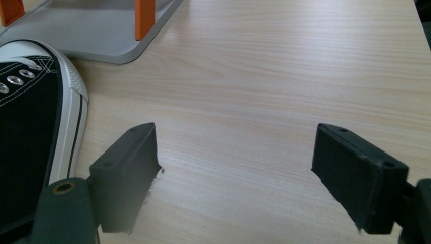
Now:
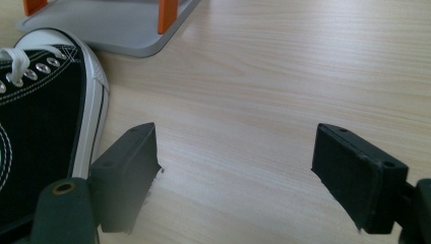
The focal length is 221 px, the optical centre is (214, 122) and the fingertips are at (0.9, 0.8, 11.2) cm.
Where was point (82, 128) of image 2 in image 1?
[59, 139]
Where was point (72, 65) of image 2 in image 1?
[48, 76]
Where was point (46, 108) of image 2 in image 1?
[18, 121]
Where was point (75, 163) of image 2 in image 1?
[51, 174]
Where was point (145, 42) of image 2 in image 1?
[123, 48]
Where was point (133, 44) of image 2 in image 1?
[111, 51]
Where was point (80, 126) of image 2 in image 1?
[57, 137]
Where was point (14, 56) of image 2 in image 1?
out of view
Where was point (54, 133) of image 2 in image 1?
[27, 146]
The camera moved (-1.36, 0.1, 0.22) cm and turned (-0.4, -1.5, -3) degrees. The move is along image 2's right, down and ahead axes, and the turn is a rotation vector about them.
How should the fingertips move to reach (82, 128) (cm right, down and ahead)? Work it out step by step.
Same point in image 1: (59, 139)
Lens distortion: small
With the camera's turn undone = (59, 139) rotated by (0.4, 1.5, 3) degrees = (67, 129)
Parallax in x = 67 − 82 = -15 px
Pixels from centre = 67 − 214 = -147 px
Depth = (focal length × move right − pixels from centre × move ahead) / parallax = (221 × (-1.36) − (-147) × 0.22) / (-15) = (-300.56 − (-32.34)) / (-15) = -268.22 / (-15) = 17.9 cm
Right of the camera = (x − centre x) × depth / focal length = (82 − 214) × 17.9 / 221 = -10.7 cm
Down from the camera = (y − centre y) × depth / focal length = (128 − 122) × 17.9 / 221 = 0.5 cm
From the fingertips = (right, down, depth) − fingertips = (-10.7, 0.5, 17.9) − (0.9, 0.8, 11.2) = (-11.6, -0.3, 6.7) cm
Between the fingers? no
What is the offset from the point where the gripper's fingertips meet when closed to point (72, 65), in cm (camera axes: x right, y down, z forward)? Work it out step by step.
Same point in image 1: (48, 76)
Lens distortion: small
With the camera's turn undone = (48, 76) rotated by (0.4, 1.5, 3) degrees = (59, 67)
Parallax in x = 59 − 72 = -13 px
Pixels from centre = 59 − 214 = -155 px
Depth = (focal length × move right − pixels from centre × move ahead) / parallax = (221 × (-1.36) − (-155) × 0.22) / (-13) = (-300.56 − (-34.1)) / (-13) = -266.46 / (-13) = 20.5 cm
Right of the camera = (x − centre x) × depth / focal length = (72 − 214) × 20.5 / 221 = -13.2 cm
Down from the camera = (y − centre y) × depth / focal length = (65 − 122) × 20.5 / 221 = -5.3 cm
From the fingertips = (right, down, depth) − fingertips = (-13.2, -5.3, 20.5) − (0.9, 0.8, 11.2) = (-14.1, -6.1, 9.3) cm
Between the fingers? no
